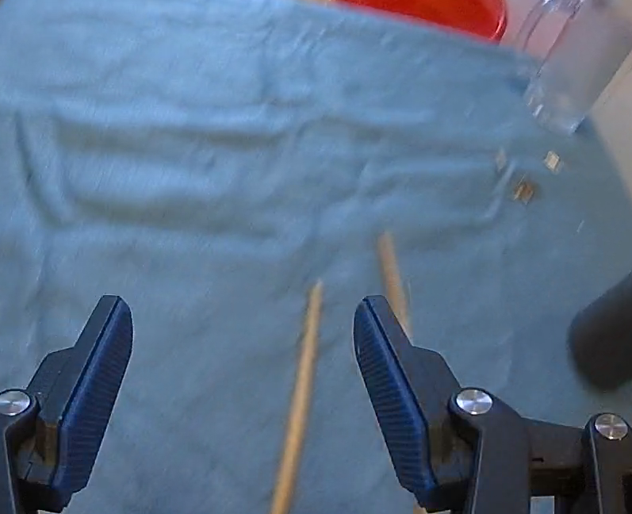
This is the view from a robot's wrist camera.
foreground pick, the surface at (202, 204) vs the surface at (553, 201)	The surface at (202, 204).
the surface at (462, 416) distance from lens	8.2 centimeters.
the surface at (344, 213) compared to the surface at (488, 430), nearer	The surface at (488, 430).
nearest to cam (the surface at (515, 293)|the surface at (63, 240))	The surface at (63, 240).
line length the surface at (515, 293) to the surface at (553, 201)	12.9 centimeters.
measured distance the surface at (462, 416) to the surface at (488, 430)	0.6 centimeters.
